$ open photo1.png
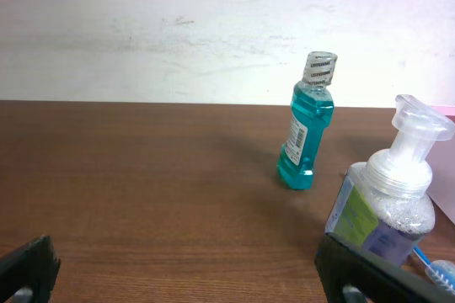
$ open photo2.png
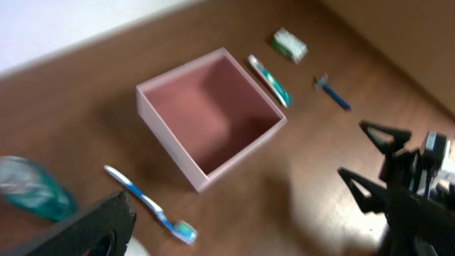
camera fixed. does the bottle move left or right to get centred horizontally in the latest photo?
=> Right.
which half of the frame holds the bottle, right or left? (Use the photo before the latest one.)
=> Right.
